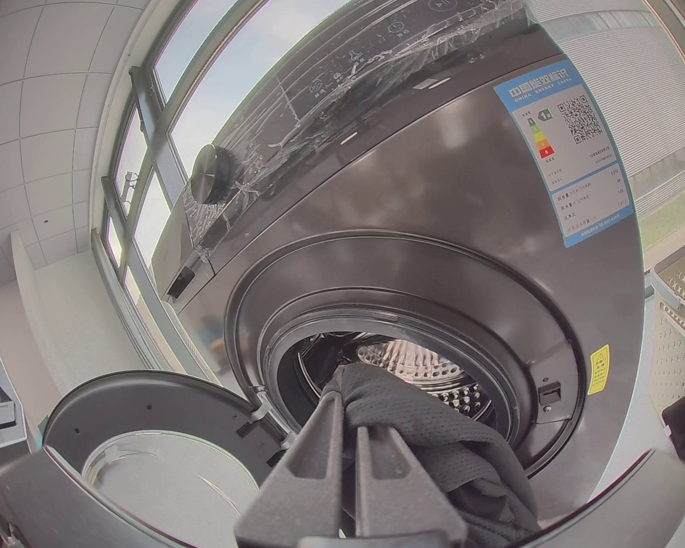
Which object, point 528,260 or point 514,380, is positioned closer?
point 528,260

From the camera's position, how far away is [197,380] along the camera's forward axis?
0.919 ft

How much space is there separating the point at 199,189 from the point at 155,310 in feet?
8.742

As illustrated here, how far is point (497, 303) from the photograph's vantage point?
5.58 inches

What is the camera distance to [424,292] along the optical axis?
0.164m

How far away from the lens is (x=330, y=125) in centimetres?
13.5

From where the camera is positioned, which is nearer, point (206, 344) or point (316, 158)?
point (316, 158)

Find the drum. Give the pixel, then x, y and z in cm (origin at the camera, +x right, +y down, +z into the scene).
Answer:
(419,364), at (19.9, 23.5, 52.9)

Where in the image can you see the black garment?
(446,460)

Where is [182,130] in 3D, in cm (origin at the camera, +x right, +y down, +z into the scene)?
(-108.5, -97.8, 112.8)

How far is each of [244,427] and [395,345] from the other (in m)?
0.388

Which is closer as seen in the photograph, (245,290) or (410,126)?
(410,126)

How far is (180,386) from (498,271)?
40.0 centimetres

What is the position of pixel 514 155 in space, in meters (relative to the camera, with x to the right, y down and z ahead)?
(0.103, -0.072, 0.102)

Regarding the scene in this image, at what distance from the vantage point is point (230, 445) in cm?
26.4

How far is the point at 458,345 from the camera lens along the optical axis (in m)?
0.165

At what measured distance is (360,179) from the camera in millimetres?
145

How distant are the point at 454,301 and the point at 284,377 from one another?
25.9 centimetres

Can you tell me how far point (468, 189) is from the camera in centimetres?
12.1
